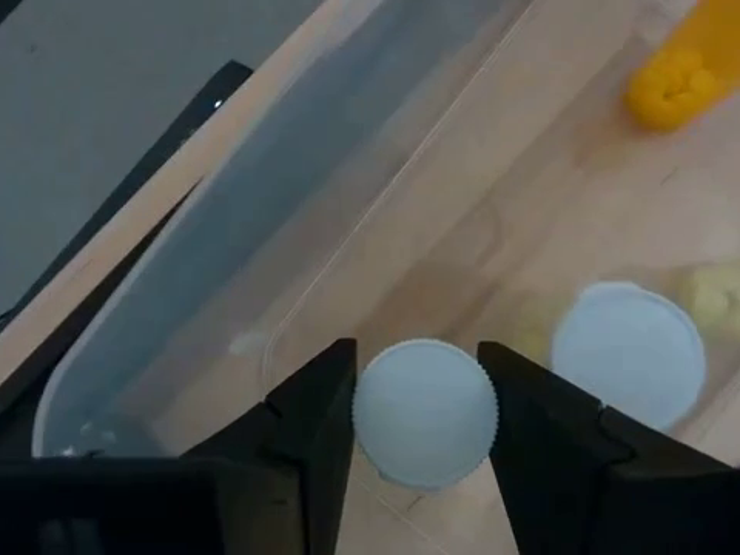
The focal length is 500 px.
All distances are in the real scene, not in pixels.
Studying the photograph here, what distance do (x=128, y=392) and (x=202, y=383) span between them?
0.022 m

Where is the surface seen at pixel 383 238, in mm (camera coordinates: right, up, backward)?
(4, 12, -147)

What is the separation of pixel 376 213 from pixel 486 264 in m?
0.035

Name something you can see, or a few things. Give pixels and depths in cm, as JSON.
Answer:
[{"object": "white-capped medicine bottle", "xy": [423, 415], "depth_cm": 8.8}]

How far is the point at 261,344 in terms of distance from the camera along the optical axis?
15.0 cm

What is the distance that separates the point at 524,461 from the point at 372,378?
29mm

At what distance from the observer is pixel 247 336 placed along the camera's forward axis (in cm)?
15.1

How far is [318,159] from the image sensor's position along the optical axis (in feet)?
0.463

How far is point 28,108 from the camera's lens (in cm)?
45.1

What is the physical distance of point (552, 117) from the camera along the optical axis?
0.143m

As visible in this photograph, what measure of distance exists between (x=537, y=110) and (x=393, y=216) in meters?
0.052

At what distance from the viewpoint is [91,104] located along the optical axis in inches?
17.49

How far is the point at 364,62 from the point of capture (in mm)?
136

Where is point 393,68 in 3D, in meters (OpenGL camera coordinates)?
(0.007, 0.059, -0.141)

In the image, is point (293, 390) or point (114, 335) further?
point (114, 335)

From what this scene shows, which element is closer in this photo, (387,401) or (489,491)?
(387,401)

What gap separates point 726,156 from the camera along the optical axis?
13.9 cm
